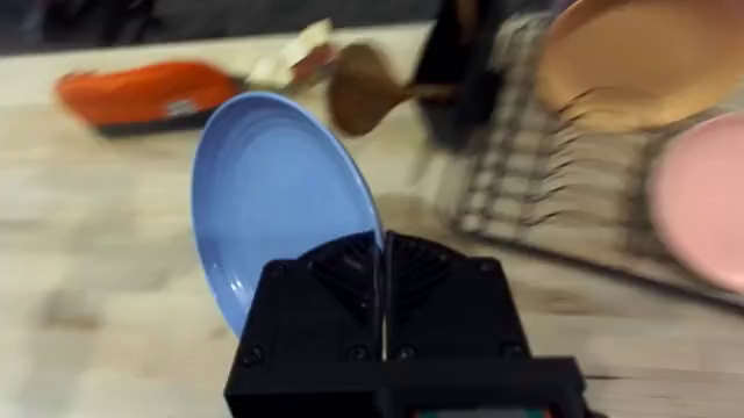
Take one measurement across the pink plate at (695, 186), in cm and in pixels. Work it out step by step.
Real span ≈ 14.4 cm
Edges: (696, 127), (696, 271)
Span in pixels = 271 − 127 = 144 px
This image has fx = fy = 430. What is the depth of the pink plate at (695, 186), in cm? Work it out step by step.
Distance from the camera = focal length × real span ÷ span in pixels = 430 × 14.4 ÷ 144 = 43.0 cm
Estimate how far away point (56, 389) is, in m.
0.508
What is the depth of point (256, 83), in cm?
56.3
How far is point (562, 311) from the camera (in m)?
0.440
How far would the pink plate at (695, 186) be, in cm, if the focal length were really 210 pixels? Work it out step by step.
Distance from the camera = focal length × real span ÷ span in pixels = 210 × 14.4 ÷ 144 = 21.0 cm
